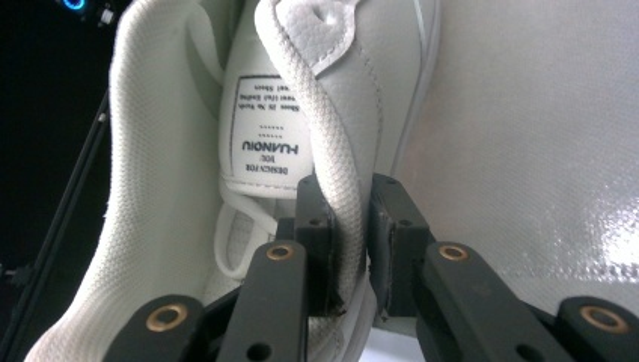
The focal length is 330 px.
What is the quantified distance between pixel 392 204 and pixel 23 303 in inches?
49.23

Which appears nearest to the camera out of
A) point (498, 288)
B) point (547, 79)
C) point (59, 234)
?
point (498, 288)

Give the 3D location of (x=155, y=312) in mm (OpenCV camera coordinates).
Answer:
(-28, 23, 57)

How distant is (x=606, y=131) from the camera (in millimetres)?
111

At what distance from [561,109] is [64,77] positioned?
4.483ft

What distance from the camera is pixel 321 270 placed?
80 mm

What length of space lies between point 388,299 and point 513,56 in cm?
12.9

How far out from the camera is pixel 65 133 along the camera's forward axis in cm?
105.2

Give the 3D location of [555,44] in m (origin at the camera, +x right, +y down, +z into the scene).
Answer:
(0.097, -0.056, 0.133)

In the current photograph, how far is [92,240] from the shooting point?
1.066m

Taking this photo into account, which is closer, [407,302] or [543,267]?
[407,302]

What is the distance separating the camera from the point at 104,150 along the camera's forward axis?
1.110 m

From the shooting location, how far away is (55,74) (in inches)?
41.60

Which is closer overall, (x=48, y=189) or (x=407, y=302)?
(x=407, y=302)

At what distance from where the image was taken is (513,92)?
141mm

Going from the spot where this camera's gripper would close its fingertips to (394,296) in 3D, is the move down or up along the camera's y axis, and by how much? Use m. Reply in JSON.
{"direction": "down", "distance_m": 0.021}

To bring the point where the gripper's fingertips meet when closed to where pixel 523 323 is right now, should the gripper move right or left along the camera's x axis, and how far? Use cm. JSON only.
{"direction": "right", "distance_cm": 2.3}

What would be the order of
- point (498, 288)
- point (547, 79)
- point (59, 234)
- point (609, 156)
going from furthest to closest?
1. point (59, 234)
2. point (547, 79)
3. point (609, 156)
4. point (498, 288)

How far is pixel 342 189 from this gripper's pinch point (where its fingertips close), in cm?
2.5

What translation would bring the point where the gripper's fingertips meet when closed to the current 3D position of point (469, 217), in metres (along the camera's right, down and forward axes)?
(0.055, 0.009, 0.026)

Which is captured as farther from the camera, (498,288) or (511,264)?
(511,264)

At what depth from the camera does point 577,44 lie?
0.414 ft

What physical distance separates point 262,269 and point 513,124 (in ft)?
0.405

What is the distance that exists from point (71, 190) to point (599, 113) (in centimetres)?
128.9

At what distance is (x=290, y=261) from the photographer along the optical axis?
0.069 m

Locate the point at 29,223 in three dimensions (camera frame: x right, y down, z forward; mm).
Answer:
(-862, 130, 967)

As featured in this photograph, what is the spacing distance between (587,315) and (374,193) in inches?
2.04
